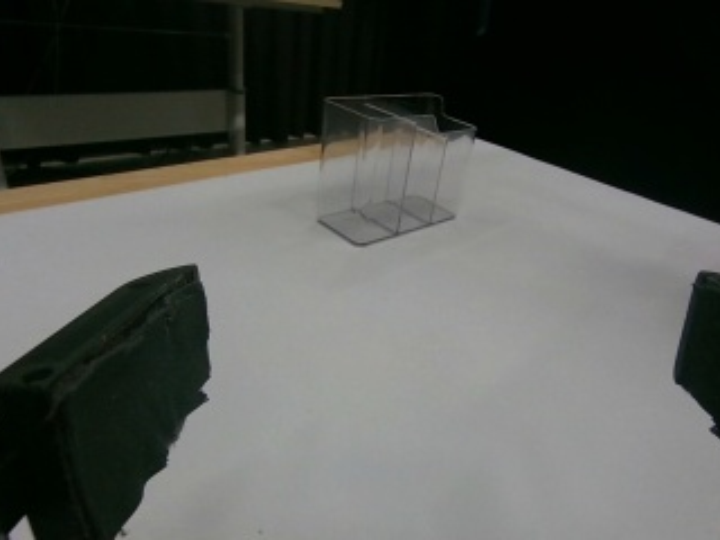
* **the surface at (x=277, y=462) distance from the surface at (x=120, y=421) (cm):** 16.2
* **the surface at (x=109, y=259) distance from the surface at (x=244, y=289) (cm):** 9.4
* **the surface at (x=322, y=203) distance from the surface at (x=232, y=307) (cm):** 13.5
